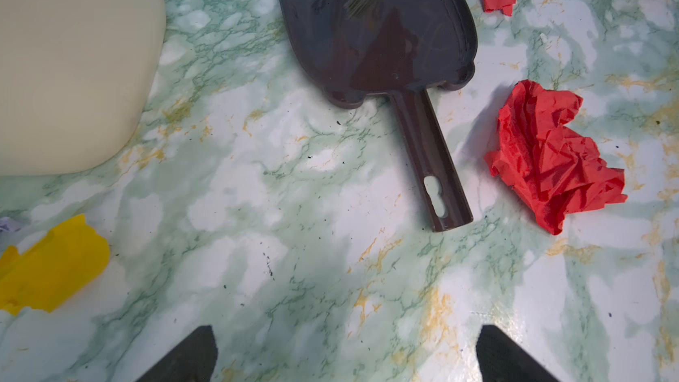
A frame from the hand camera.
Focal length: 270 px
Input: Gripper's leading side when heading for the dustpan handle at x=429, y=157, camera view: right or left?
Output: right
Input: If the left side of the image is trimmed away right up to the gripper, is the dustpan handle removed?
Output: no
